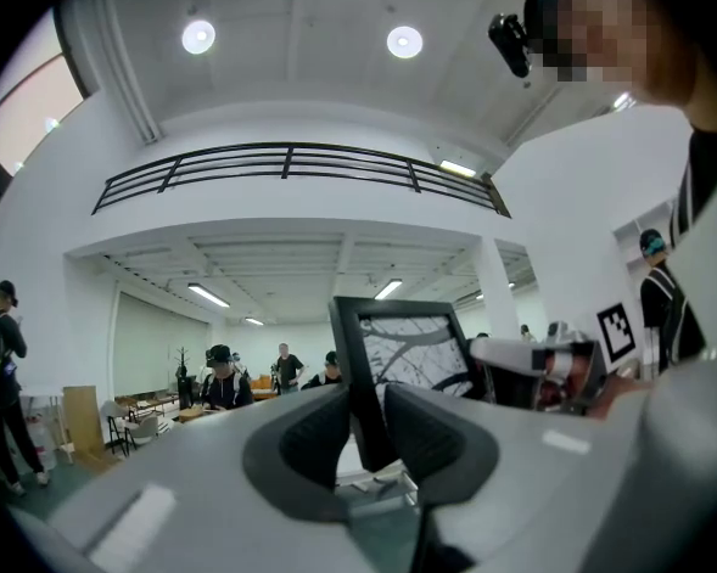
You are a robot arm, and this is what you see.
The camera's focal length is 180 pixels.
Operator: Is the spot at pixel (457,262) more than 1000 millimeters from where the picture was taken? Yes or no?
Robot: Yes.
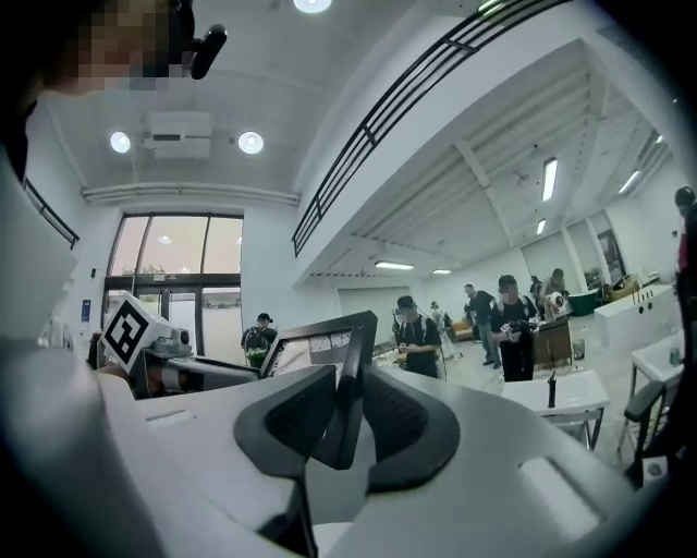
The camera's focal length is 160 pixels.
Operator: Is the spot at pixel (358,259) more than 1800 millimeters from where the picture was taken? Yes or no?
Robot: Yes.
